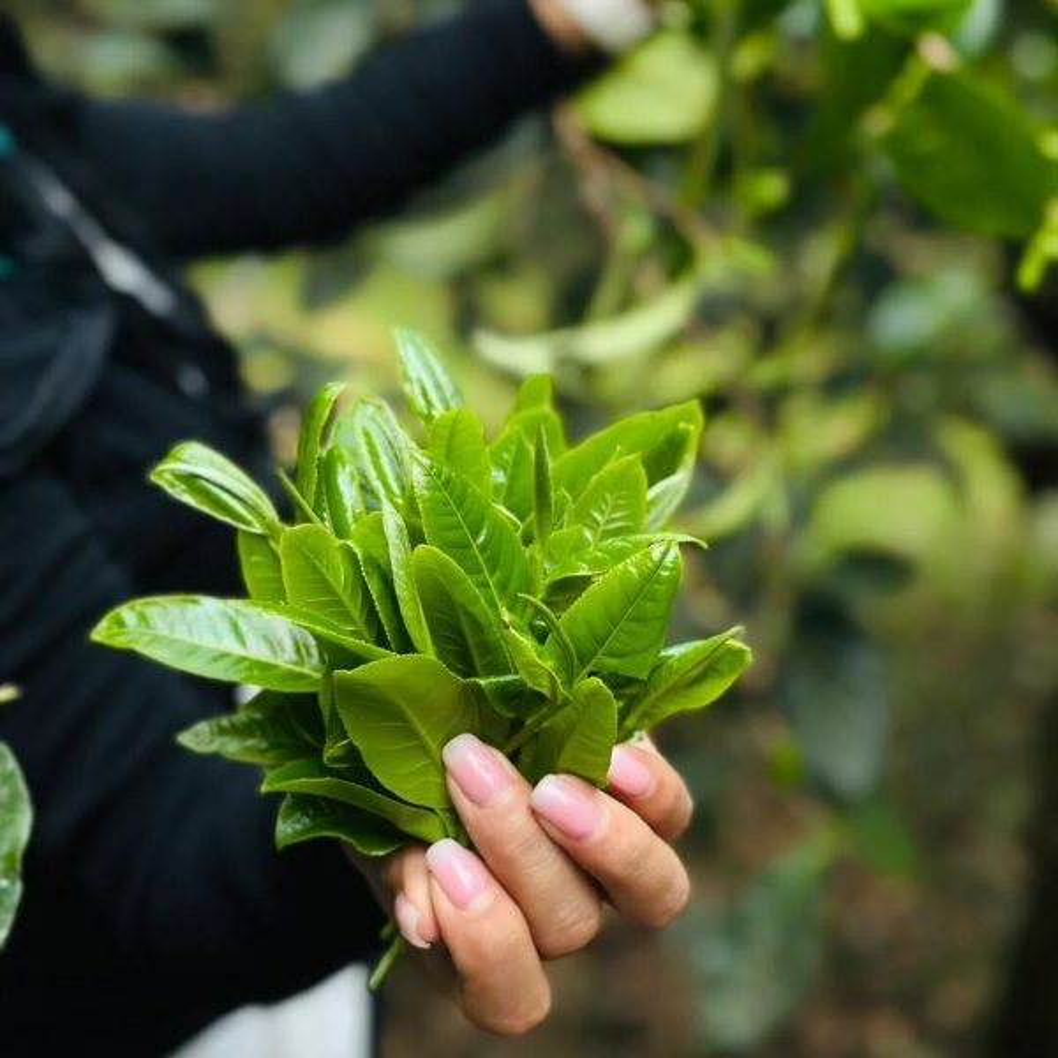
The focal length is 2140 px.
Could you tell me the width of the green tea leaf at (216, 640) (millimeters)? Number only.

16

What size is the green tea leaf at (216, 640) along its longest edge (millimeters)? Number only.

45

Estimate how far from the lens the bunch of green tea leaves is. Use millimeters. Number only.

418

How wide should I open the fingers to get around the bunch of green tea leaves (millimeters)? Number only.

119

Report the depth value at the green tea leaf at (216, 640). Use millimeters. Number only.

436

